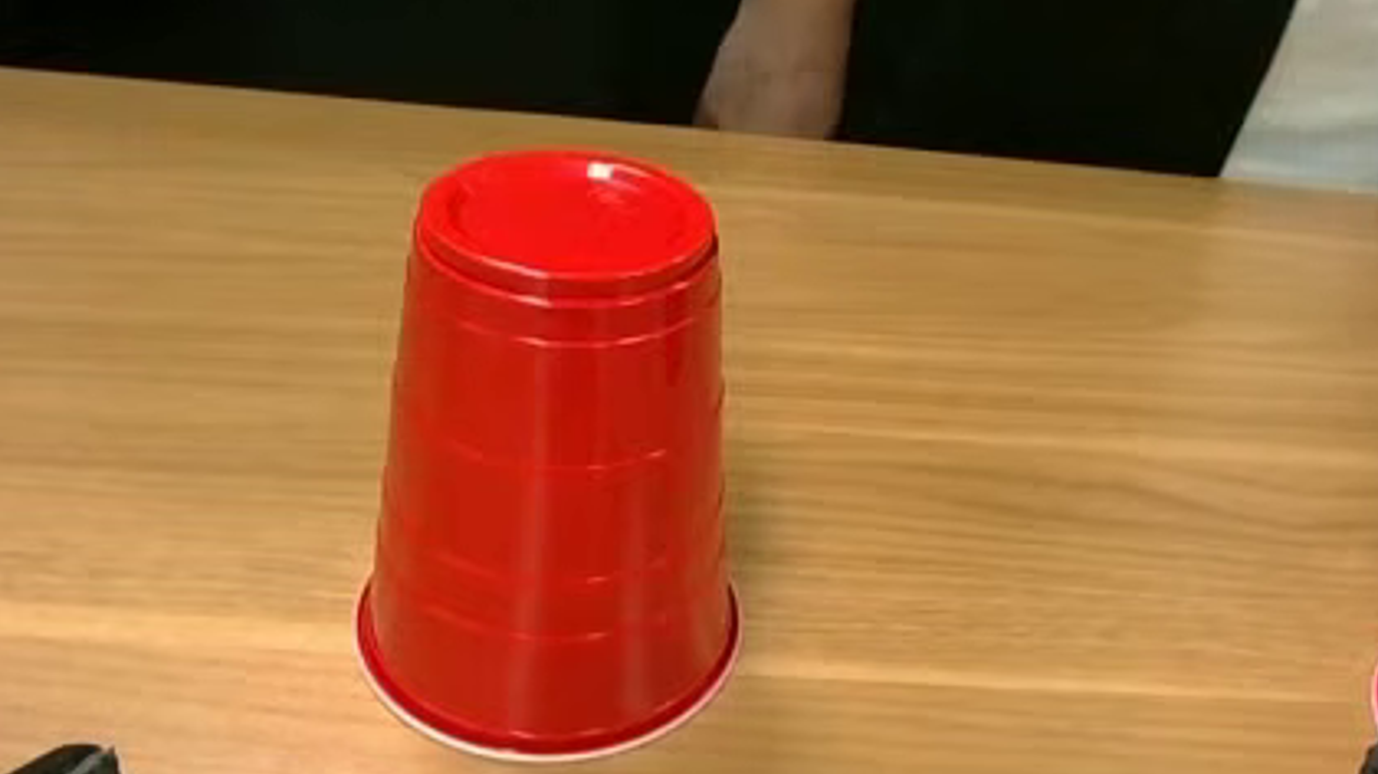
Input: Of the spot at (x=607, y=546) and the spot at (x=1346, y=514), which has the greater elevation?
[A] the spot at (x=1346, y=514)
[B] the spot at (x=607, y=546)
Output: [B] the spot at (x=607, y=546)
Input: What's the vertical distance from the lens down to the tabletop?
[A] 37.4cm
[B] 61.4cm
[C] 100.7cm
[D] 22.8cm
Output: [D] 22.8cm
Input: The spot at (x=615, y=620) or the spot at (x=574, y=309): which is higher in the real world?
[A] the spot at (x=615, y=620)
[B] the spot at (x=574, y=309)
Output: [B] the spot at (x=574, y=309)
